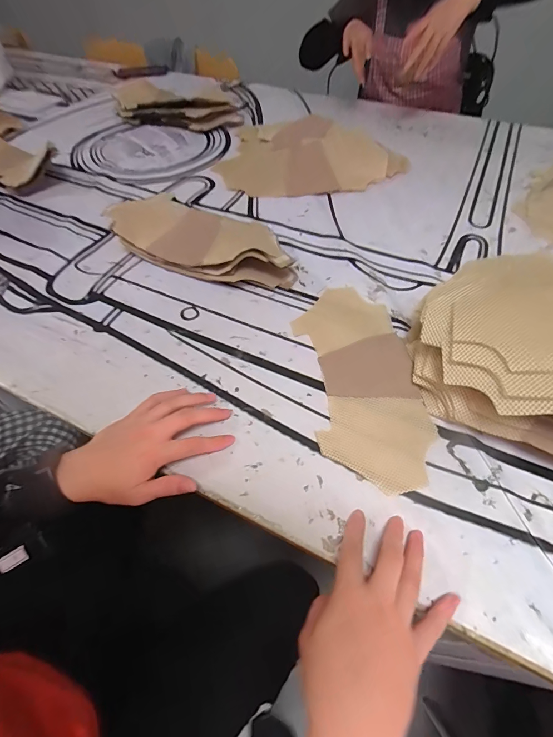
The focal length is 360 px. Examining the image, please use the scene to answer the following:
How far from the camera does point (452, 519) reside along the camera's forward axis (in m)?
0.376

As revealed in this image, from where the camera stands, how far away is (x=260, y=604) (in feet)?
1.947

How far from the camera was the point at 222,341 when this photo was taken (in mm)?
535

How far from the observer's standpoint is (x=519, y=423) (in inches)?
15.05

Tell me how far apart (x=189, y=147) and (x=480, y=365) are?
3.254ft

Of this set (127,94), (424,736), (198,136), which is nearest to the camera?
(424,736)

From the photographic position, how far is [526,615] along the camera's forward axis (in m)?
0.322

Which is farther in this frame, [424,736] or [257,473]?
[424,736]

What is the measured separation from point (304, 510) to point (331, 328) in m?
0.261

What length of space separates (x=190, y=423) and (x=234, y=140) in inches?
34.80

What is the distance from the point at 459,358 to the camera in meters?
0.374

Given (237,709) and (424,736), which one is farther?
(424,736)

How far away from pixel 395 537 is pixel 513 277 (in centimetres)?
29.7

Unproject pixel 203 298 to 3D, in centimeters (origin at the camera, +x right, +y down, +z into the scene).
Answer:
(-12.0, -11.6, 59.3)

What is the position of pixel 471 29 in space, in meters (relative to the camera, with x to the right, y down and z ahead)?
(0.539, -0.937, 0.988)

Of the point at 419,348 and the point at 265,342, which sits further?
the point at 265,342

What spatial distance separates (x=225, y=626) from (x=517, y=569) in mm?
456

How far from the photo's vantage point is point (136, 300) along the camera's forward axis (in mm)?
597

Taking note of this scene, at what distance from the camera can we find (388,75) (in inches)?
44.60

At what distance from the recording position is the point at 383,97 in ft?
3.929

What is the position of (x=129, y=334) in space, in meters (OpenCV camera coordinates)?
(-0.226, -0.053, 0.549)

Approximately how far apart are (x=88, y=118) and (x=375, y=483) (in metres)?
1.431

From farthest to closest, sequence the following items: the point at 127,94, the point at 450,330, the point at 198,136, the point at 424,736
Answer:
the point at 127,94 → the point at 198,136 → the point at 424,736 → the point at 450,330
